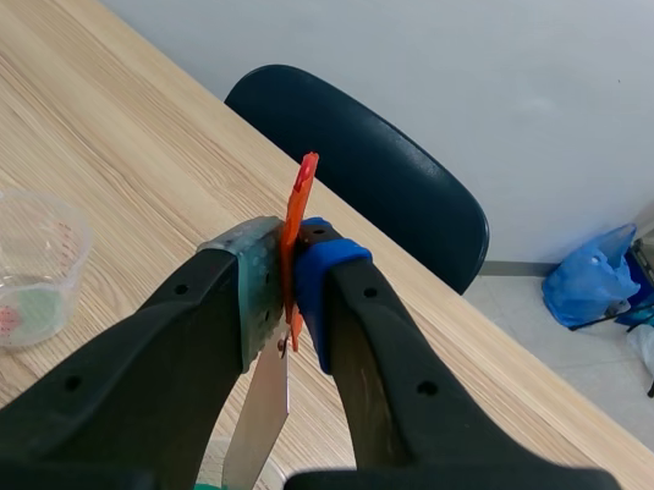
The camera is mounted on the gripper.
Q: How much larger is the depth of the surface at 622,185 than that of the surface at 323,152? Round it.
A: 0.9 m
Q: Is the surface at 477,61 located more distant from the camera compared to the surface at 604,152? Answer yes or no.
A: no
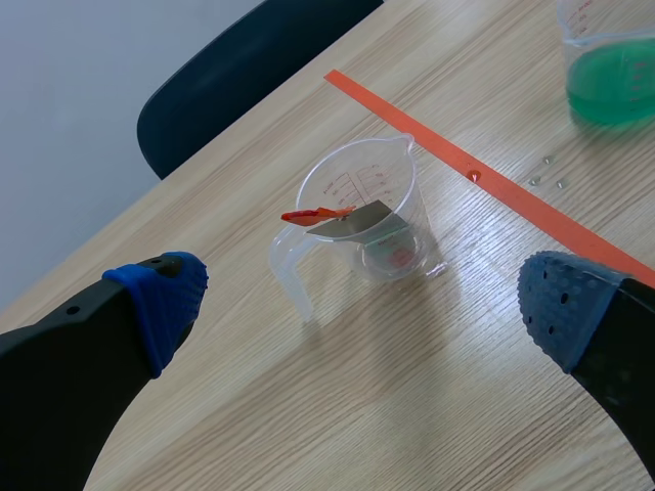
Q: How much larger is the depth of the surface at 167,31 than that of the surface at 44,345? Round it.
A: 1.0 m
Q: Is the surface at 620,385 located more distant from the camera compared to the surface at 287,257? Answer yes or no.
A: no
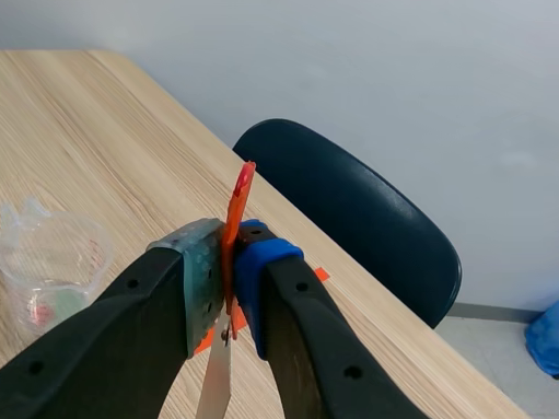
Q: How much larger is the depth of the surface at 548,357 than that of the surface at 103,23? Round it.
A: 0.9 m
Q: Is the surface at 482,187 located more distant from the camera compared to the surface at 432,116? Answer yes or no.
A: yes
